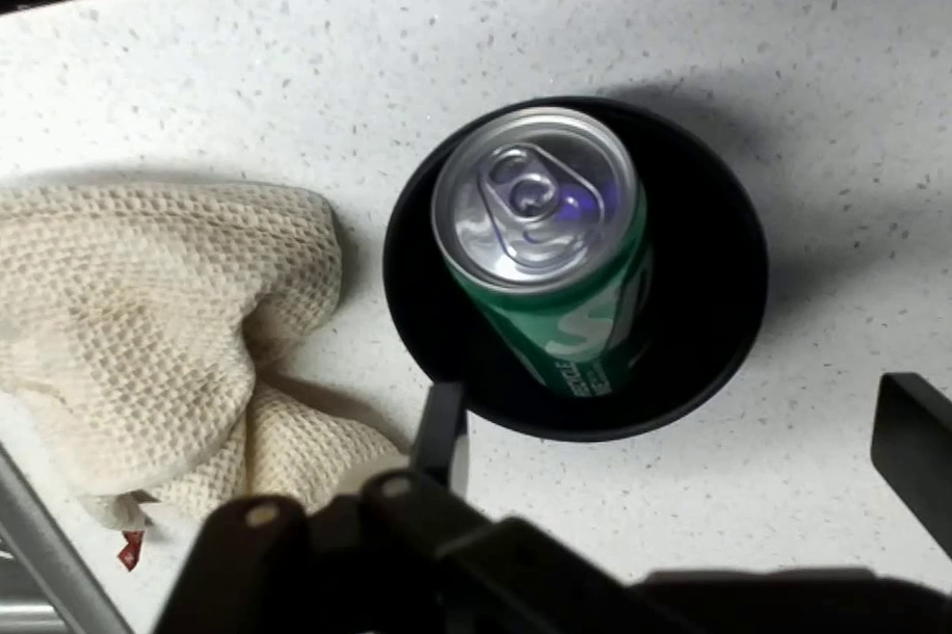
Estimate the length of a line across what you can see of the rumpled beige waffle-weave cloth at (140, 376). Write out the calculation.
True span ≈ 12.5 cm
Endpoints: (89, 182), (175, 509)
Apparent span = √((175 - 89)² + (509 - 182)²) = 338 px
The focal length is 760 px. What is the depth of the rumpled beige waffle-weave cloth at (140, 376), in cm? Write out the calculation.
Depth = focal length · true span / apparent span = 760 · 12.5 / 338 = 28.1 cm
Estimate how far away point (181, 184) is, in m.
0.30
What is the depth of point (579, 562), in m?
0.09
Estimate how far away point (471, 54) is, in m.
0.26
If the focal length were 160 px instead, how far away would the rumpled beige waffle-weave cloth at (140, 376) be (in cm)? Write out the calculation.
Depth = focal length · true span / apparent span = 160 · 12.5 / 338 = 5.9 cm
